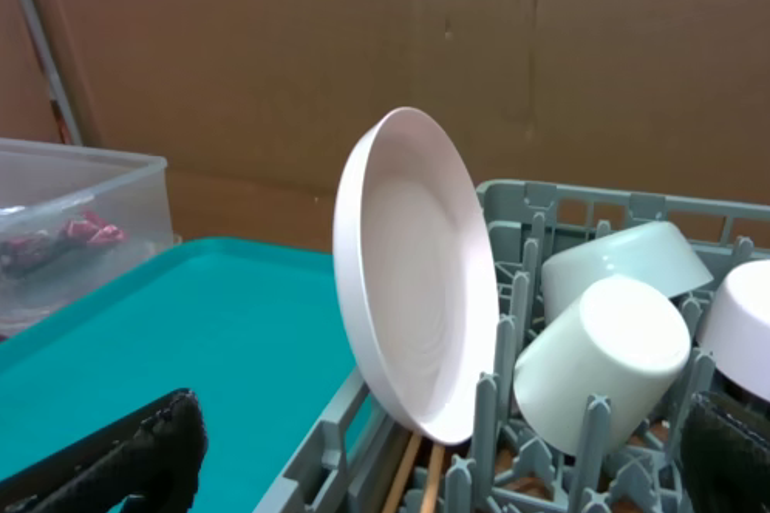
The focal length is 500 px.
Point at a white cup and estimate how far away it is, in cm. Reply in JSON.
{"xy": [611, 349], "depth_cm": 22.9}
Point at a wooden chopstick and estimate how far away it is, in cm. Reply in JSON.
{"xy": [405, 467], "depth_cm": 26.7}
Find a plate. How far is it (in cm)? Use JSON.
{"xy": [416, 277], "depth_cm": 30.3}
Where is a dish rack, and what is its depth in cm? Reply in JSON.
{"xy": [333, 481], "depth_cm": 20.4}
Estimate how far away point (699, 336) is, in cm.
32.3
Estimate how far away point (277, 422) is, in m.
0.33
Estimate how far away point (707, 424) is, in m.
0.09
